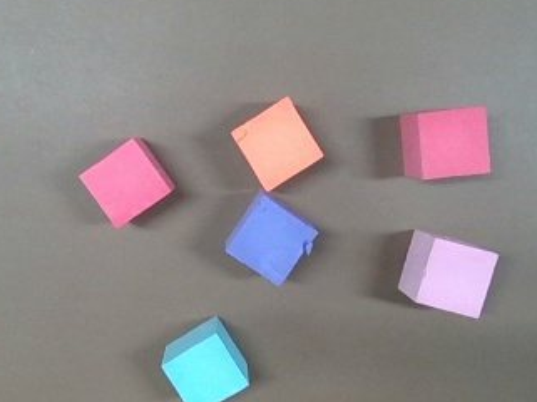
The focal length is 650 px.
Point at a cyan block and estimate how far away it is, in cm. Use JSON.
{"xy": [204, 365], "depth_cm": 60.0}
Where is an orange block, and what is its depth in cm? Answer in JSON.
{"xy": [276, 141], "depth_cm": 57.2}
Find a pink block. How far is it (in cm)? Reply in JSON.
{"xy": [127, 181], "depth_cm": 58.1}
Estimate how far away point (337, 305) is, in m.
0.650
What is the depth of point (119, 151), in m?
0.578
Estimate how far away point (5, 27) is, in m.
0.625
